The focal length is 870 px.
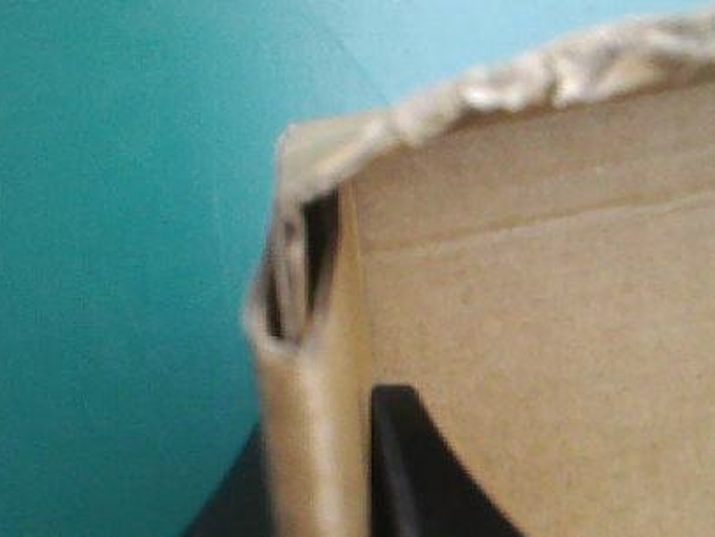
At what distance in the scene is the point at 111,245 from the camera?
0.33 metres

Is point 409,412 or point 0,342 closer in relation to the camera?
point 409,412

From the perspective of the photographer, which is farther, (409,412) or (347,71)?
(347,71)

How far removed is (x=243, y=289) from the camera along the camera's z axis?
32.4 cm

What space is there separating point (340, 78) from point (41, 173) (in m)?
0.12

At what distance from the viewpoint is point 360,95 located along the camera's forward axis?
0.33m

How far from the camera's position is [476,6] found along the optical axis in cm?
33.5

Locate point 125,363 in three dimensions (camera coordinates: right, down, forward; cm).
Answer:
(-8.6, 3.5, 32.2)

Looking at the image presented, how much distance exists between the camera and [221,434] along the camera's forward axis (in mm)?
317

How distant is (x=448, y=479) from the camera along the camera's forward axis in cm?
9.2

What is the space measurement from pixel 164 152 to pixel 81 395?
96mm

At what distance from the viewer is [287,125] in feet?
1.09

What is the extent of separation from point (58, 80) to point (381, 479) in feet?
0.95

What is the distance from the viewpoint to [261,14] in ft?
1.11

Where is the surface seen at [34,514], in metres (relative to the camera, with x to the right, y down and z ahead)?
(-0.116, 0.088, 0.316)

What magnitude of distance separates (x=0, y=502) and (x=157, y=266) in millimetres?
100

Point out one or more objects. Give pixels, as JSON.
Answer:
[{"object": "brown board", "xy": [627, 337]}]
